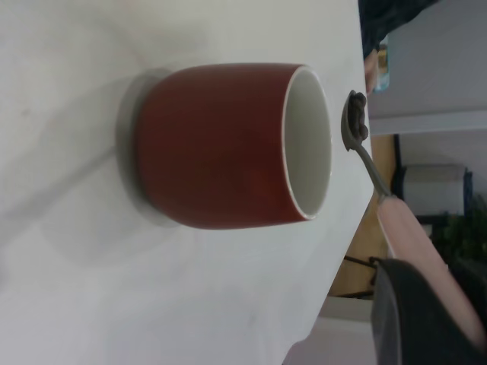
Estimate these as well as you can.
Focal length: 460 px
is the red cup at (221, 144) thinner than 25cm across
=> Yes.
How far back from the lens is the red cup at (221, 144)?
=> About 0.220m.
